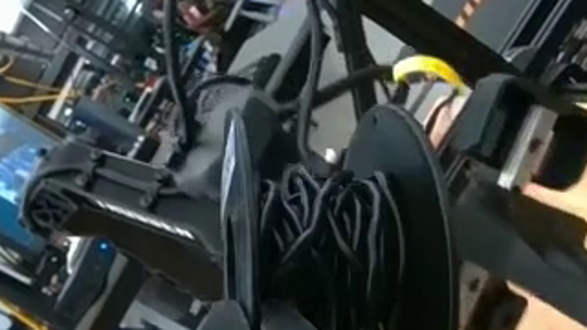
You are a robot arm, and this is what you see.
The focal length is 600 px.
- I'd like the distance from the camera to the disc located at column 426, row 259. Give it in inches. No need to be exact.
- That's 6 inches.
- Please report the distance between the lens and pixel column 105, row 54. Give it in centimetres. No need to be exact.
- Its depth is about 432 centimetres.
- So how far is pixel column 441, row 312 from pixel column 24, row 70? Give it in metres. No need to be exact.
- Approximately 4.61 metres.
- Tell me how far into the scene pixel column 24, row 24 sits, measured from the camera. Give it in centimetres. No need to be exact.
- About 420 centimetres from the camera.
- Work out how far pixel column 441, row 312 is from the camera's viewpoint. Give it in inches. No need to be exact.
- Approximately 5 inches.
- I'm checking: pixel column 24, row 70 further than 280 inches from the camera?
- Nope.
